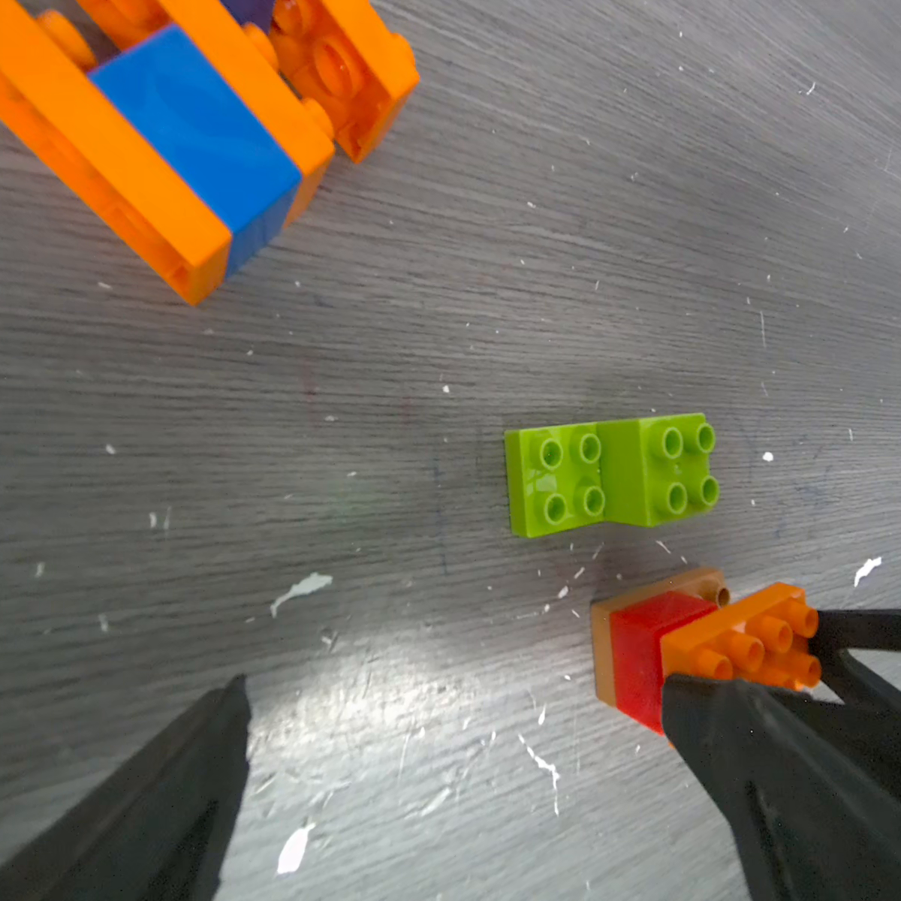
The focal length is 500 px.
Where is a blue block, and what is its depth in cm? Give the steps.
Location: (199, 131)
Edge pixels: (172, 167), (251, 111)
Apparent span = √((251 - 172)² + (167 - 111)²) = 97 px
True span ≈ 1.9 cm
Depth = focal length · true span / apparent span = 500 · 1.9 / 97 = 9.8 cm
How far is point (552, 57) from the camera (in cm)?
17.9
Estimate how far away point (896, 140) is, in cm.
32.5
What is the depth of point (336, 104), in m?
0.129
